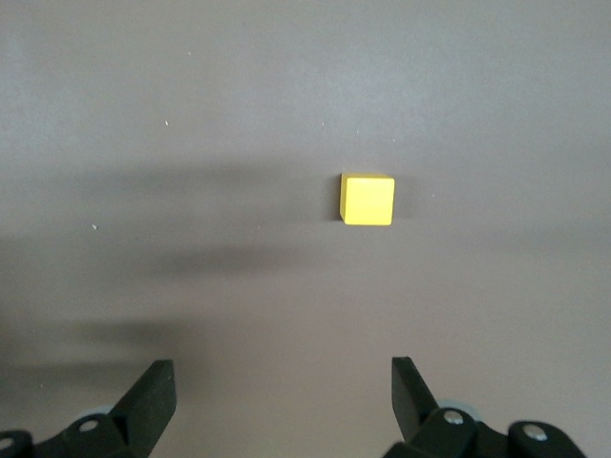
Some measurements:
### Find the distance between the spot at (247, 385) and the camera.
Approximately 48.7 centimetres.

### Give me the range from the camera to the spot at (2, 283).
Approximately 44.6 centimetres.

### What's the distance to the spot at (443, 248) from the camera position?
Approximately 44.6 centimetres.

